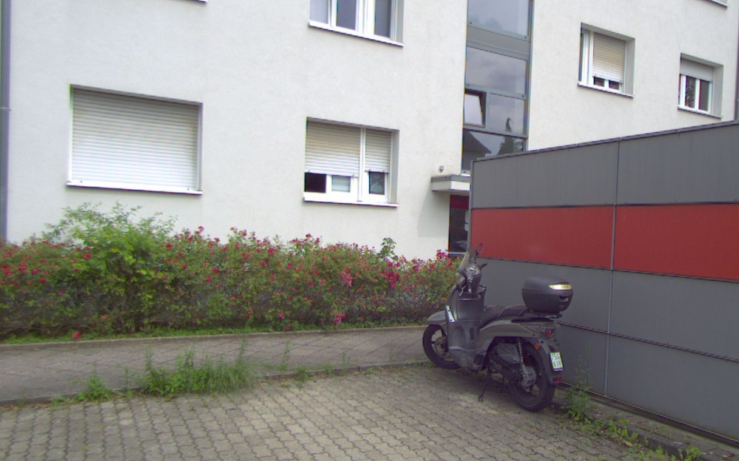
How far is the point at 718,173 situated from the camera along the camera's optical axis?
4122mm

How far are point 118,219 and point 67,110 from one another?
6.10 feet

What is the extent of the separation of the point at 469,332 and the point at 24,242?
588cm

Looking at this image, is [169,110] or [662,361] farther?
[169,110]

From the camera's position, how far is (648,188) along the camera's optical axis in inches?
187

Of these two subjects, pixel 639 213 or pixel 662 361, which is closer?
pixel 662 361

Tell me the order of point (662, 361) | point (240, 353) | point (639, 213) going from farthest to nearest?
point (240, 353) > point (639, 213) > point (662, 361)

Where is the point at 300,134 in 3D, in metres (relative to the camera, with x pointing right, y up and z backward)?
(-1.13, 1.54, -10.22)

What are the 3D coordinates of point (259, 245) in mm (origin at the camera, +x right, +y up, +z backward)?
(-1521, -205, -8601)

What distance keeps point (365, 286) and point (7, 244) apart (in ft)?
14.9

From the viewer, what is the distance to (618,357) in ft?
16.0

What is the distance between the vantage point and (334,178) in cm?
1092

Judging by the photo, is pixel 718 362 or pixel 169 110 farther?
pixel 169 110

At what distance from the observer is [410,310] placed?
9951 millimetres

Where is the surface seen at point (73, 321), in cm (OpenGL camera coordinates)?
(-362, -109, -778)

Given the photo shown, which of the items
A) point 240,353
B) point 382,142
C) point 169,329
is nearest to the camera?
point 240,353

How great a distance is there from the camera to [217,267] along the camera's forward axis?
874 cm

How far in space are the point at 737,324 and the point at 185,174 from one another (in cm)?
808

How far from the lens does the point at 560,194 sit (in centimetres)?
567

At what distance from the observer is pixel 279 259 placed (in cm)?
867

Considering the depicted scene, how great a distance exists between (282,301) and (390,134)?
4103 mm

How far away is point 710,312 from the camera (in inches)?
162

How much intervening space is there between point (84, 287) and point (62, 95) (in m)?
2.85
